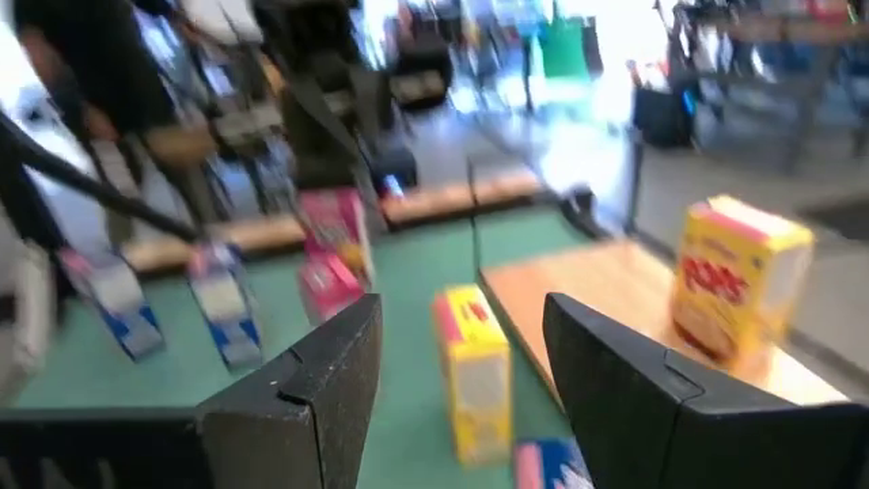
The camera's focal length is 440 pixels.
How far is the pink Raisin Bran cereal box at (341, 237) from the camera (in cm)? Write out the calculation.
True span ≈ 7.7 cm
Opposite edges: (306, 243), (367, 234)
Apparent span = √((367 - 306)² + (243 - 234)²) = 62 px
Depth = focal length × true span / apparent span = 440 × 7.7 / 62 = 54.6 cm
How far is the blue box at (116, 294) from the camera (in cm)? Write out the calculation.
True span ≈ 13.1 cm
Opposite edges: (86, 254), (156, 349)
Apparent span = √((156 - 86)² + (349 - 254)²) = 118 px
Depth = focal length × true span / apparent span = 440 × 13.1 / 118 = 48.8 cm
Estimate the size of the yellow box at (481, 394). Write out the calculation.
True span ≈ 14.2 cm
Opposite edges: (464, 285), (492, 460)
Apparent span = √((492 - 464)² + (460 - 285)²) = 177 px
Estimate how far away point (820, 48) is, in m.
2.582
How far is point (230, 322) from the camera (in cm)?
45.4
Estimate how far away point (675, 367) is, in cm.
6.8
